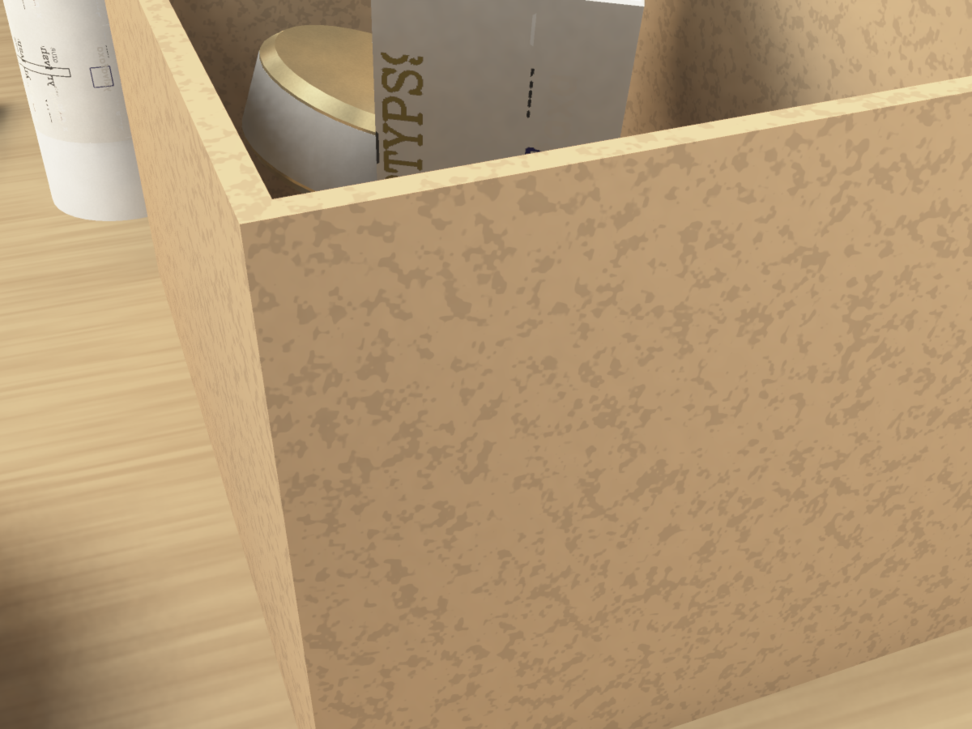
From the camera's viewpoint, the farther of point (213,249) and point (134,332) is point (134,332).
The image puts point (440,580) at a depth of 10.0 in.
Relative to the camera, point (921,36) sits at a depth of 12.3 in.
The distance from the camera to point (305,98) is 14.5 in.
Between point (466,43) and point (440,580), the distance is 5.4 in.
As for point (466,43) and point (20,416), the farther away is point (20,416).
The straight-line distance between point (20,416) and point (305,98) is 6.6 in.
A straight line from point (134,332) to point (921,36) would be 12.5 in long.
